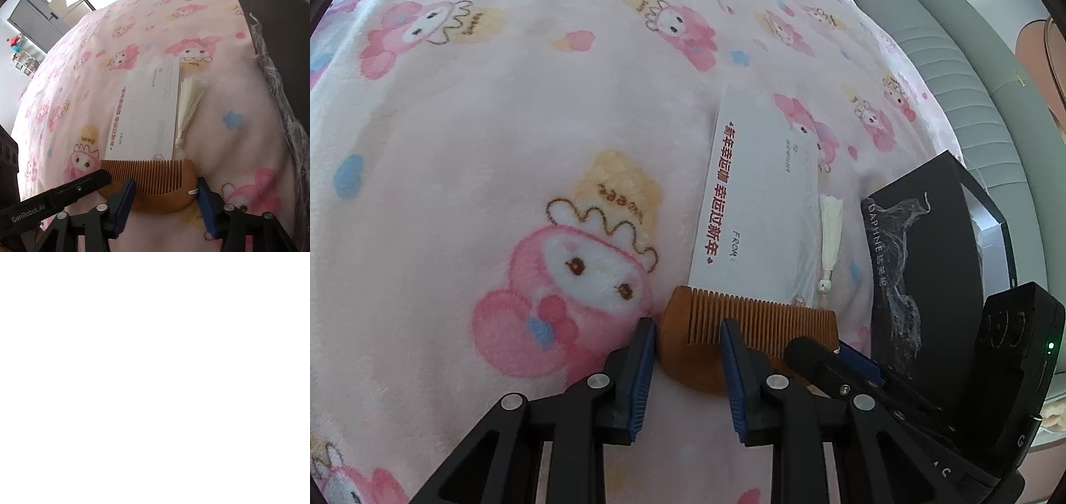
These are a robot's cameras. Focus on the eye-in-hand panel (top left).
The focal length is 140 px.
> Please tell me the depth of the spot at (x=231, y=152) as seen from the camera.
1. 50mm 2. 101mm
2
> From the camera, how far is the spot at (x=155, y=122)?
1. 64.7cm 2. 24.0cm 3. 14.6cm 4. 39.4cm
3
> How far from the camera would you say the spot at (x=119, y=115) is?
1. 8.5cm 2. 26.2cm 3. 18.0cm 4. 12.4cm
3
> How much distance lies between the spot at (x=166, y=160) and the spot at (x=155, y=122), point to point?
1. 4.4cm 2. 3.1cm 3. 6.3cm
1
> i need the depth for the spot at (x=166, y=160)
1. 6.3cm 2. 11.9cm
2
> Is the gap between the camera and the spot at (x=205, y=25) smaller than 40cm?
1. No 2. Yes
2
